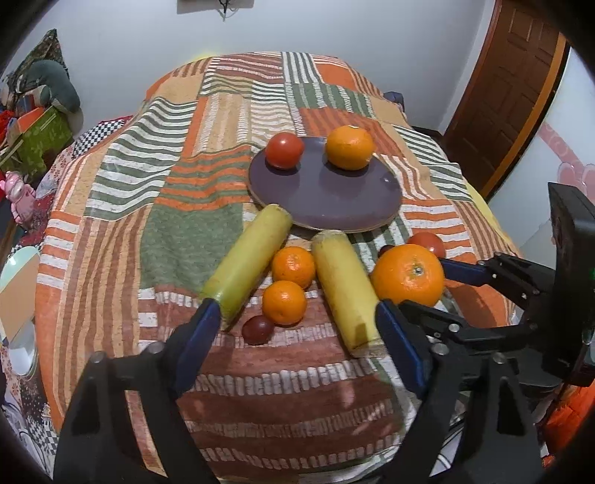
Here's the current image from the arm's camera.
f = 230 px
the depth move for the yellow corn cob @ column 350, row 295 to reach the dark purple plate @ column 323, row 197, relative to the camera, is farther
The red tomato @ column 283, row 150 is offset from the dark purple plate @ column 323, row 197, in the camera's directions, by 4.7 cm to the left, 5.8 cm up and 0.4 cm back.
Vertical direction of the yellow corn cob from the dark purple plate @ column 323, row 197 in the frame: down
